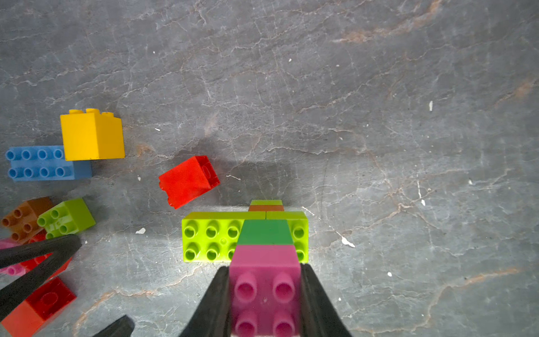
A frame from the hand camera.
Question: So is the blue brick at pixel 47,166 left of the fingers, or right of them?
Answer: Left

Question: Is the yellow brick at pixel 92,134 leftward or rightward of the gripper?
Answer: Left

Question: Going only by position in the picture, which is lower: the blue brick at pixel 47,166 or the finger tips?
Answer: The finger tips

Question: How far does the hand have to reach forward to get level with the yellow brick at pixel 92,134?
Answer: 4in

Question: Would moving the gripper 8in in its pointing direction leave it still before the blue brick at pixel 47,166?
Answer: Nope

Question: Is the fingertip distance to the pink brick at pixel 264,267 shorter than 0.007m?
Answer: Nope

